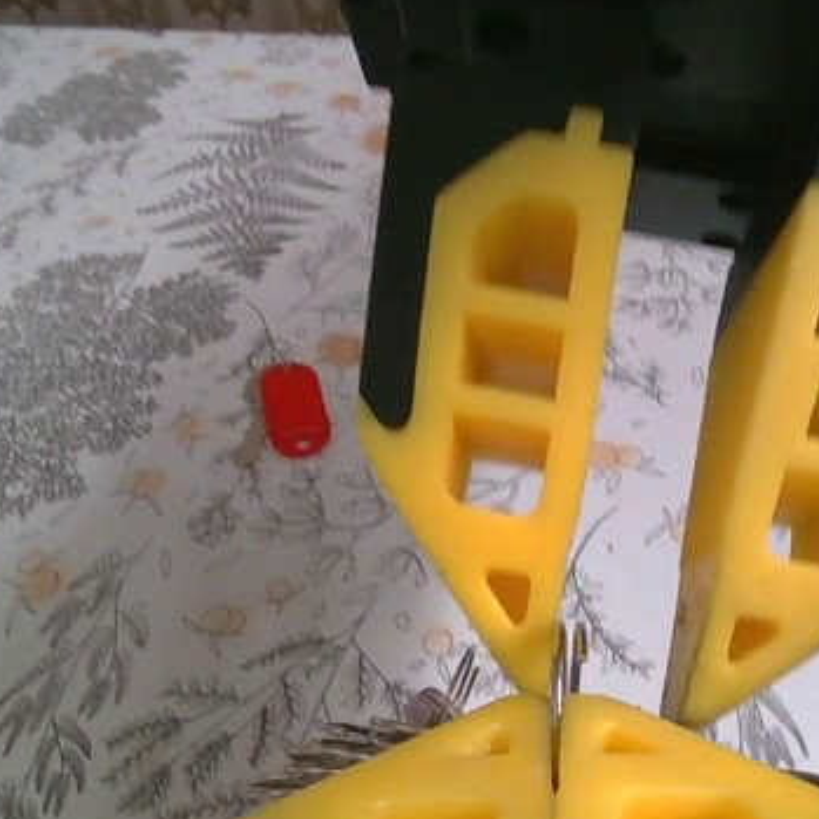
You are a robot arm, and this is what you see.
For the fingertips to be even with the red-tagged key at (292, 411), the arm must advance 9.2 inches.
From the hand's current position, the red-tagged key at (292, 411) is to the left.
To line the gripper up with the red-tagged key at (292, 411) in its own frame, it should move 3.7 inches left and 3.1 inches down.
